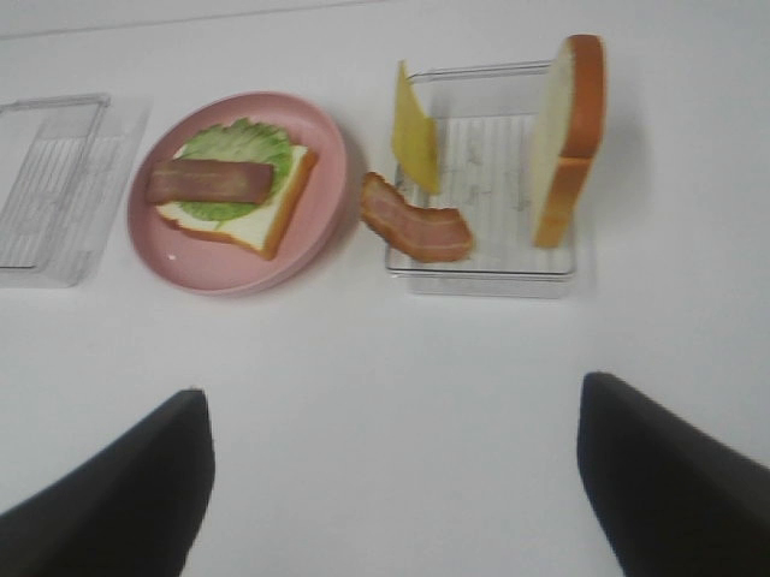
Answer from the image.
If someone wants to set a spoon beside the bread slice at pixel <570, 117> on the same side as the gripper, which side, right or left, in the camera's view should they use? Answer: Left
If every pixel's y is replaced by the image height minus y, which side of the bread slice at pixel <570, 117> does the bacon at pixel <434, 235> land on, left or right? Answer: Left
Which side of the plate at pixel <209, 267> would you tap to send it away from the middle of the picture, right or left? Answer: Right
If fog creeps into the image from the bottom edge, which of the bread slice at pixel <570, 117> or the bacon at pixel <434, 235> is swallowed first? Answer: The bacon
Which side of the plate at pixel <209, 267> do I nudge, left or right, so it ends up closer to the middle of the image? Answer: Left
